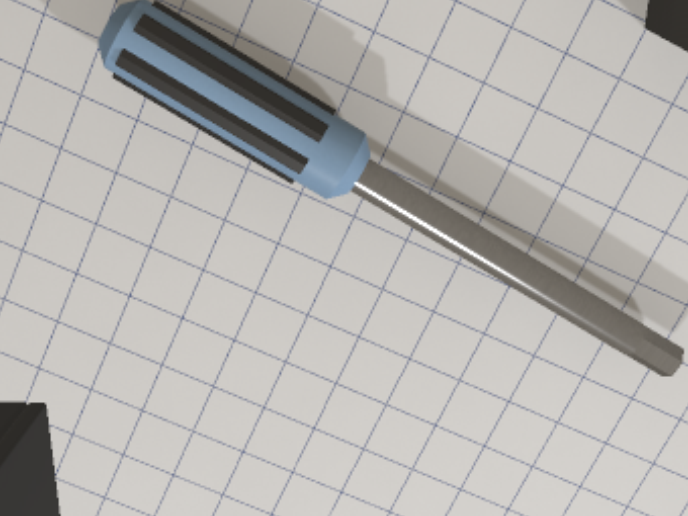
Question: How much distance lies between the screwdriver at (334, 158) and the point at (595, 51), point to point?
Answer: approximately 5.5 centimetres

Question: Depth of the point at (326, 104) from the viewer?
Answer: approximately 21.5 centimetres

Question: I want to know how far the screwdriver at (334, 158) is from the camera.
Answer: approximately 20.9 centimetres

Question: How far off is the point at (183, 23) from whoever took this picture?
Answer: approximately 20.8 centimetres

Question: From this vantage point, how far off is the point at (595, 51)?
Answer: approximately 21.6 centimetres

